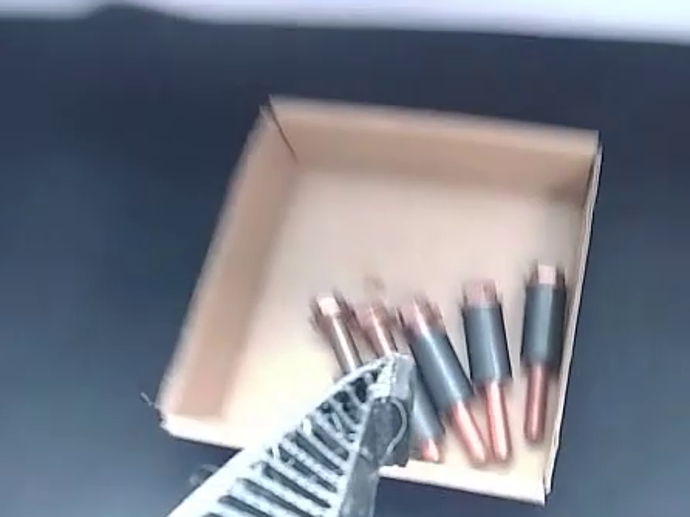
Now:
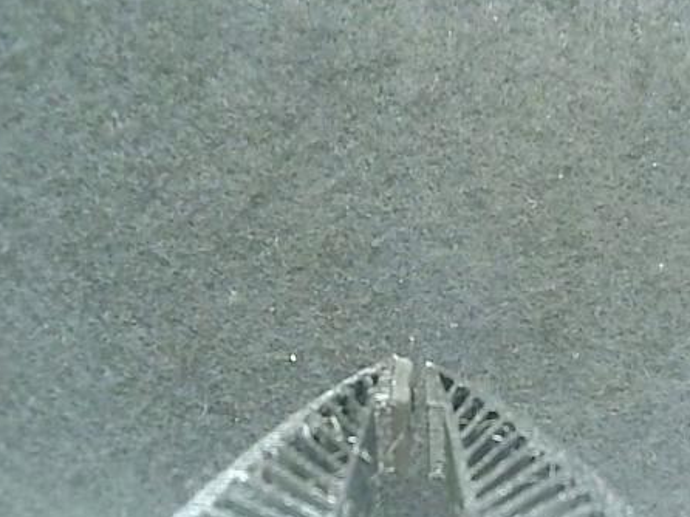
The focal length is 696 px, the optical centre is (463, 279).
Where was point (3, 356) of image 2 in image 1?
out of view
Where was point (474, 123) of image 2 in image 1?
out of view
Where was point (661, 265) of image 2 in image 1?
out of view
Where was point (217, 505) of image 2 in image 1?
on the gripper
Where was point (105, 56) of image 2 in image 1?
out of view
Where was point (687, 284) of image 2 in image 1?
out of view
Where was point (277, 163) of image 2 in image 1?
out of view
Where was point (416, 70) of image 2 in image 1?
out of view
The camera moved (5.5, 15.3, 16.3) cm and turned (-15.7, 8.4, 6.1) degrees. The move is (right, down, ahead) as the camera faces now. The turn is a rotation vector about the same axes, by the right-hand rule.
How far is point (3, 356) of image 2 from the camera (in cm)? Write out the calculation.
Same point in image 1: out of view, so can't triangulate
Estimated depth ~ 13.9 cm
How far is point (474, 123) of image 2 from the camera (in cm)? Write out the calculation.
Same point in image 1: out of view, so can't triangulate
Estimated depth ~ 14.5 cm
